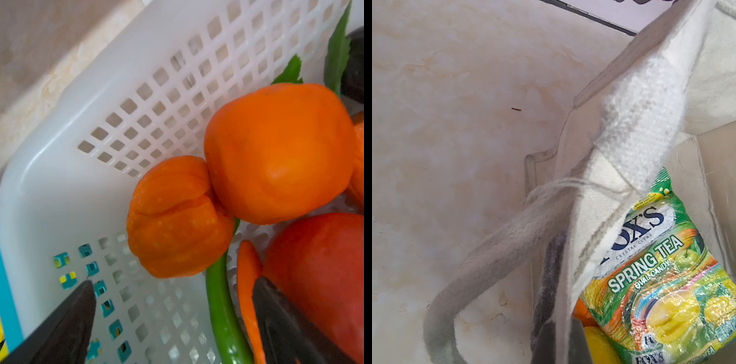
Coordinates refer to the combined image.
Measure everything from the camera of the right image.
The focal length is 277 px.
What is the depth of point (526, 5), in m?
0.465
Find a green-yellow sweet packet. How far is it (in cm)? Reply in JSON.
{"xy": [667, 284], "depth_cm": 23.4}
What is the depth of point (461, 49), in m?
0.393
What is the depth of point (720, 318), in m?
0.238
